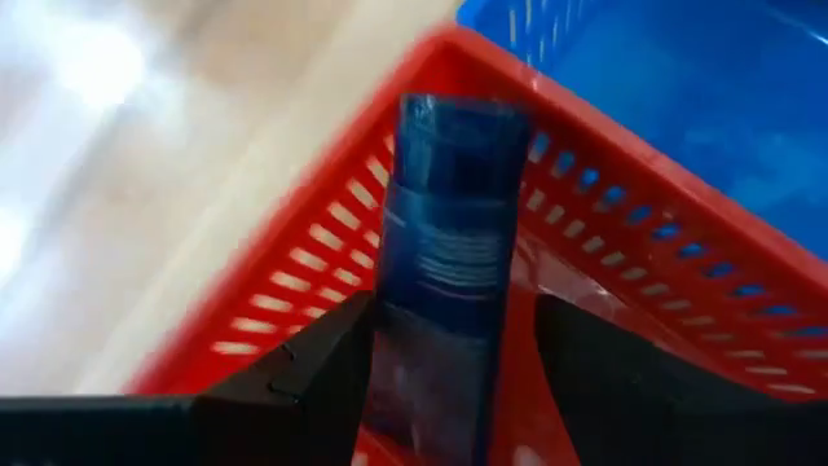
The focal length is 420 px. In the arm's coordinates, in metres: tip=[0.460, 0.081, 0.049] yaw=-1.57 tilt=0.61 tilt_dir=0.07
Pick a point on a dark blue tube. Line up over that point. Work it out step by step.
Dark blue tube: pixel (445, 259)
Where the gripper would land: (456, 310)
Error right in the image: about -0.003 m
Error up in the image: about 0.009 m
Image right, in the arm's axes = (cos(yaw), sin(yaw)) = (cos(-1.57), sin(-1.57)) = (0.001, -1.000)
Image up, in the arm's axes = (-sin(yaw), cos(yaw)) = (1.000, 0.001)
Move = error right * image right + error up * image up = -0.003 * (0.001, -1.000) + 0.009 * (1.000, 0.001) = (0.009, 0.003) m
New position = tip + move = (0.460, 0.081) + (0.009, 0.003) = (0.469, 0.084) m
Distance to move = sqrt(0.009^2 + 0.003^2) = 0.009 m
Lined up to begin with (within 0.02 m)? 0.009 < 0.02, so yes
